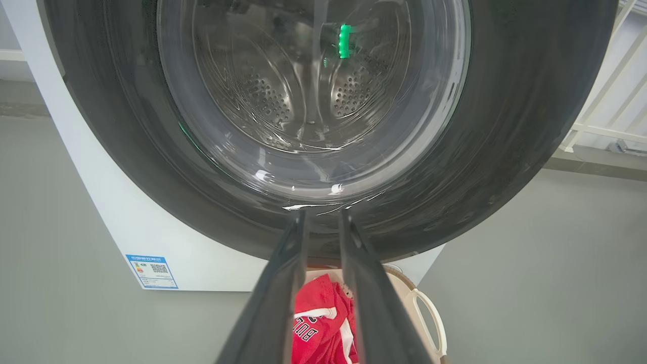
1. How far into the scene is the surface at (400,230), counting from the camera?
I'd say 35.7 centimetres.
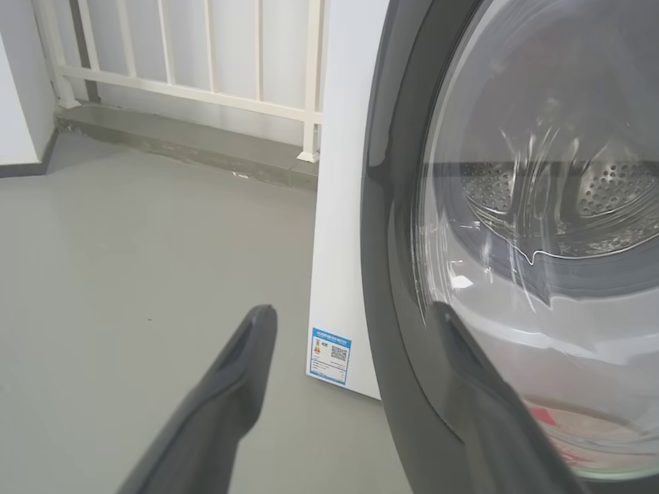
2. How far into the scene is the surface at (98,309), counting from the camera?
I'd say 89.1 centimetres.
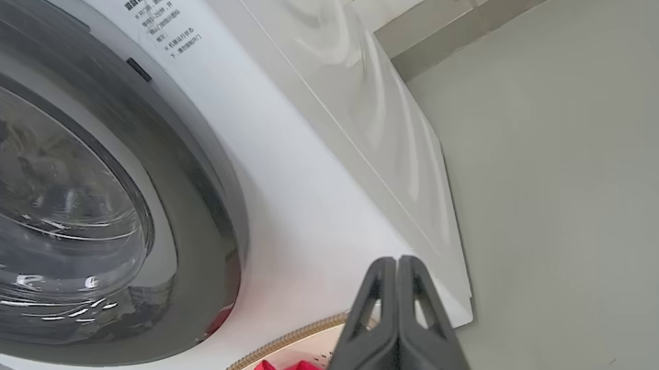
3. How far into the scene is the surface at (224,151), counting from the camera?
I'd say 43.5 centimetres.
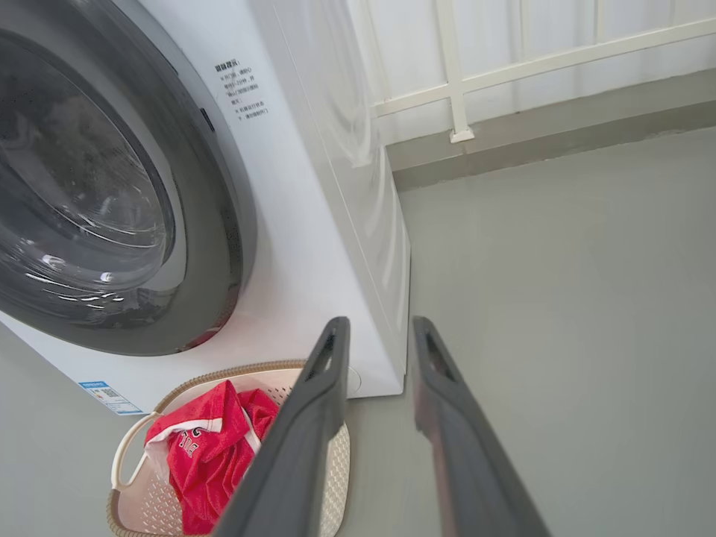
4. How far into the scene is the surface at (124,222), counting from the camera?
I'd say 50.8 centimetres.
